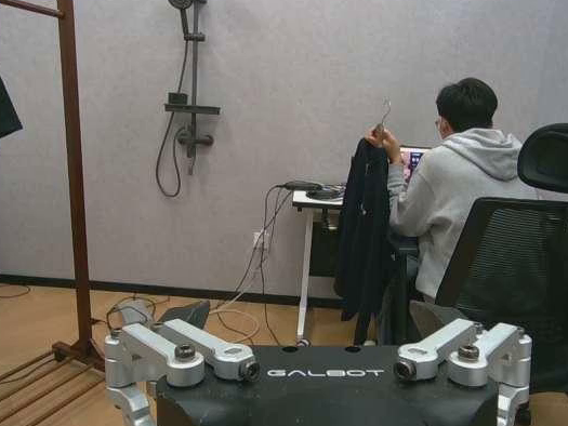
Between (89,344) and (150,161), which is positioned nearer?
(89,344)

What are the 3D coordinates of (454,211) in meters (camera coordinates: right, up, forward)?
(0.523, 0.005, 1.288)

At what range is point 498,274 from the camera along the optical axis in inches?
45.11

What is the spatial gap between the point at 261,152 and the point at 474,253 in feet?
4.746

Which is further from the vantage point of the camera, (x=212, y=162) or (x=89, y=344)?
(x=212, y=162)

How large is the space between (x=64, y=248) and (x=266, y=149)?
134.7 centimetres

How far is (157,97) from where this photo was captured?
230.5 cm

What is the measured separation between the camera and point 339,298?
8.155ft

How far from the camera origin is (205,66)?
225.7cm

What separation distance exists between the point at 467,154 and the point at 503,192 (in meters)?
0.161

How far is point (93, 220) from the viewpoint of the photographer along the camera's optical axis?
8.145 feet

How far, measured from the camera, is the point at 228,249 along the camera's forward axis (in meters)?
2.479

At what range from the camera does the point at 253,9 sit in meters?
2.179

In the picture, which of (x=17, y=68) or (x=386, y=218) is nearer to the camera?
(x=386, y=218)

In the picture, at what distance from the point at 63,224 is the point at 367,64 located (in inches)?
76.64

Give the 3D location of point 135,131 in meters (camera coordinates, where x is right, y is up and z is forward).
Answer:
(-0.818, 0.452, 2.353)

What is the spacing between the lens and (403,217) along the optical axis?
4.660 feet

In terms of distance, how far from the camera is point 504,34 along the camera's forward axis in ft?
7.031

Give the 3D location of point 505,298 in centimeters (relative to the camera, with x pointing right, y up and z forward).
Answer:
(63.0, -24.5, 118.9)

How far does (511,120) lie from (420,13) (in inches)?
29.32

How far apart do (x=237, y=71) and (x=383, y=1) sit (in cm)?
82.9
